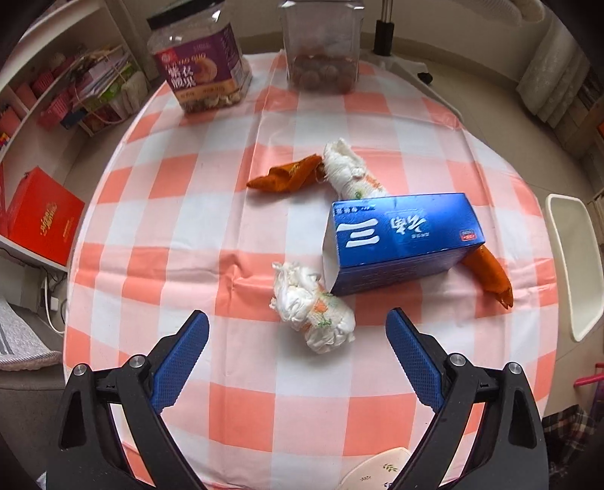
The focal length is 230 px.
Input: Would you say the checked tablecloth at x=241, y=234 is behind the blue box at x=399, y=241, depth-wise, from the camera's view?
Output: Yes
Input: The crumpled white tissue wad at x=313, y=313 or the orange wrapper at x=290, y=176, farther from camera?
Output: The orange wrapper
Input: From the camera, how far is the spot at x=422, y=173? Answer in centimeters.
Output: 19.9 cm
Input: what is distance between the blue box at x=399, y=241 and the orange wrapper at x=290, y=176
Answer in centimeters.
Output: 10.9 cm
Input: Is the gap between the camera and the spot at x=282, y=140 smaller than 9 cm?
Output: No
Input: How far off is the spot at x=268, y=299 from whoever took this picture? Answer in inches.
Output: 6.8 in
